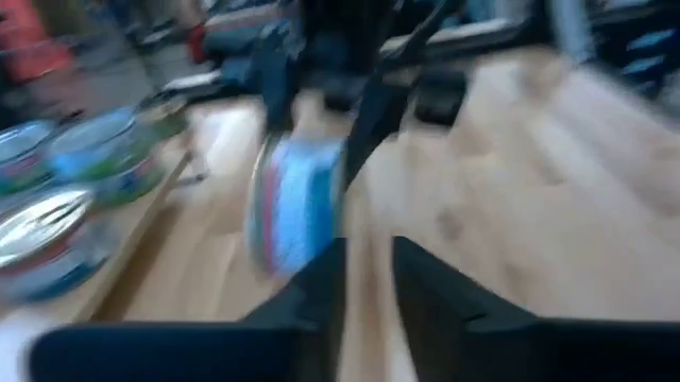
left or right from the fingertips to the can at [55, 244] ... Left.
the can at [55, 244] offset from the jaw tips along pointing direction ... 11.3 centimetres.
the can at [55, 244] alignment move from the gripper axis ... 21.0 centimetres left, 5.8 centimetres down.
